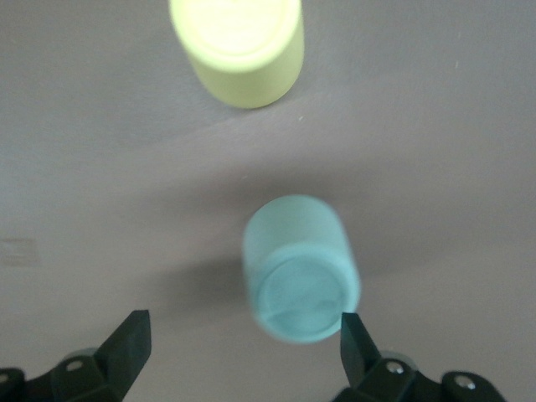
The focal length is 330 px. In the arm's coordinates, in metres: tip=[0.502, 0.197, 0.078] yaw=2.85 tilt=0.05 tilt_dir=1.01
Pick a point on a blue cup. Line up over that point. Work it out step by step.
Blue cup: pixel (300, 271)
Where the gripper would land: (249, 312)
Offset right in the image ≈ 0.026 m
Offset up in the image ≈ 0.025 m
Image right, in the arm's axes = (cos(yaw), sin(yaw)) = (cos(2.85), sin(2.85)) = (-0.958, 0.287)
Image up, in the arm's axes = (-sin(yaw), cos(yaw)) = (-0.287, -0.958)
Move = offset right × image right + offset up × image up = 0.026 × (-0.958, 0.287) + 0.025 × (-0.287, -0.958) = (-0.032, -0.016) m
Goal = tip + move = (0.502, 0.197) + (-0.032, -0.016) = (0.470, 0.181) m
Distance to move = √((-0.032)² + (-0.016)²) = 0.036 m
Lined up before moving (within 0.02 m)? 0.036 ≥ 0.02, so no
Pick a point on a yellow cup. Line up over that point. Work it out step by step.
Yellow cup: pixel (243, 45)
Where the gripper would land: (249, 312)
Offset right in the image ≈ 0.001 m
Offset up in the image ≈ 0.131 m
Image right, in the arm's axes = (cos(yaw), sin(yaw)) = (cos(2.85), sin(2.85)) = (-0.958, 0.287)
Image up, in the arm's axes = (-sin(yaw), cos(yaw)) = (-0.287, -0.958)
Move = offset right × image right + offset up × image up = 0.001 × (-0.958, 0.287) + 0.131 × (-0.287, -0.958) = (-0.039, -0.125) m
Goal = tip + move = (0.502, 0.197) + (-0.039, -0.125) = (0.463, 0.072) m
Distance to move = √((-0.039)² + (-0.125)²) = 0.131 m
Lined up before moving (within 0.02 m)? 0.131 ≥ 0.02, so no
